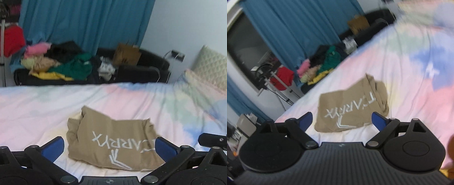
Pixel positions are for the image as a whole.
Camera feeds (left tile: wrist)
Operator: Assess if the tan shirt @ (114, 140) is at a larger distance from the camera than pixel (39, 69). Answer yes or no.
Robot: No
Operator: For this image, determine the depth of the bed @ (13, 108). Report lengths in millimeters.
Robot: Around 432 millimeters
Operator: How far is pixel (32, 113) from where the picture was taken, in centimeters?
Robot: Around 44.8 centimeters
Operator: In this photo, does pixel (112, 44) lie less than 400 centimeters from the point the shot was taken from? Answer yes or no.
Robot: Yes
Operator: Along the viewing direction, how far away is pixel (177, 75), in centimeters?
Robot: Around 146.2 centimeters
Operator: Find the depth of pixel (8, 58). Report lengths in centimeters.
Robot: Around 103.5 centimeters
